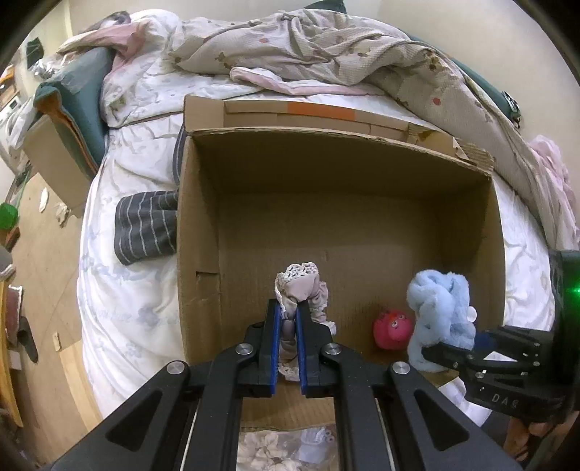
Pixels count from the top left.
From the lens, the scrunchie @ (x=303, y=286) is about 12 cm away.
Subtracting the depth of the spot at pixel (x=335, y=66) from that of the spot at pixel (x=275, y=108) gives -19 cm.
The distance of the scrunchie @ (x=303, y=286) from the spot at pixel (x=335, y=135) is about 9 cm.
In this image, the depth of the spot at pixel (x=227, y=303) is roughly 20 cm.
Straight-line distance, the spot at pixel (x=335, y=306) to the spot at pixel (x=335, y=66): 61 cm.
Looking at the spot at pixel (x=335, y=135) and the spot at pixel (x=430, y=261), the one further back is the spot at pixel (x=430, y=261).
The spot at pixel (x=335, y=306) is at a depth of 21 cm.
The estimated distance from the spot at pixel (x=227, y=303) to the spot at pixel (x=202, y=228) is 9 cm.
